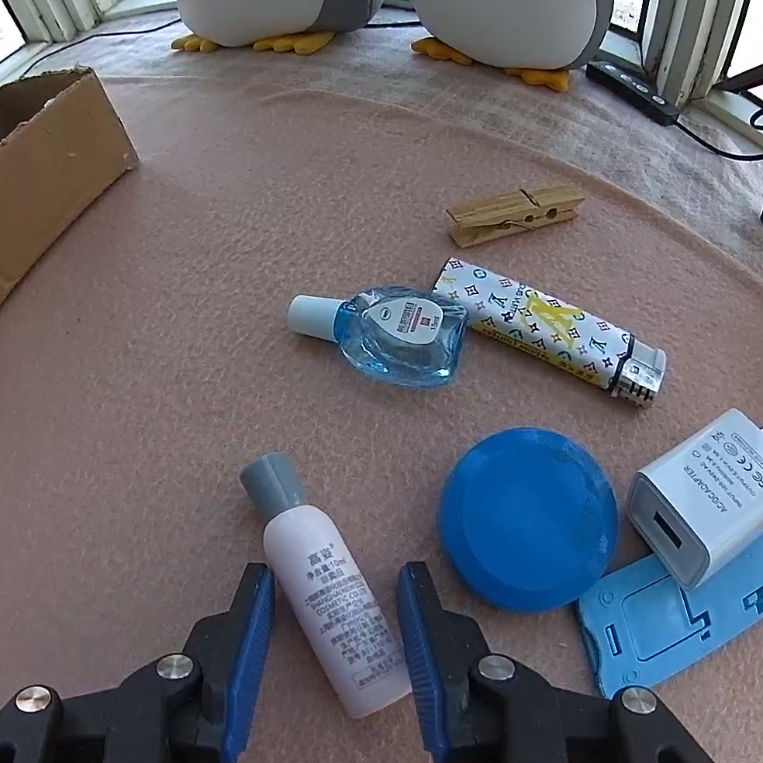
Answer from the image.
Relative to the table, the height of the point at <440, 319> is two centimetres.
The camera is thirteen centimetres above the table.
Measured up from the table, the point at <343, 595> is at two centimetres.
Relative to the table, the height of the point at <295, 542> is two centimetres.
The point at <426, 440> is zero centimetres above the table.
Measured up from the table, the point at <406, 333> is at two centimetres.
